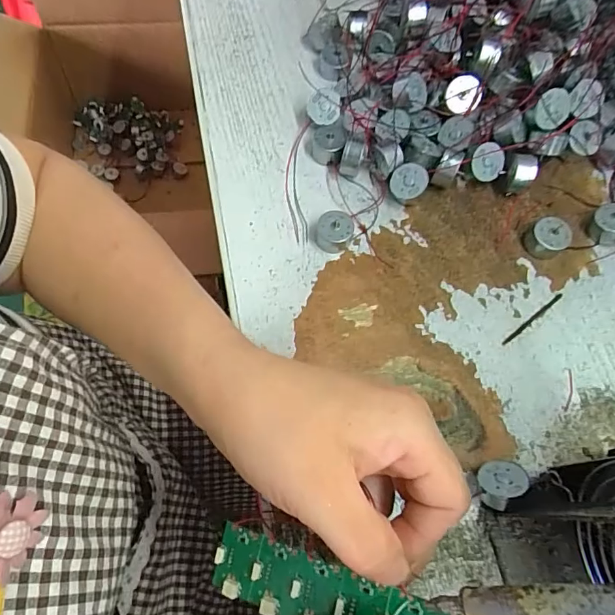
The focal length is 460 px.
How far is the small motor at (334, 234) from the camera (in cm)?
29.6
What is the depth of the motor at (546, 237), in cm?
29.1
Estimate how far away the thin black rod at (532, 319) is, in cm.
28.1
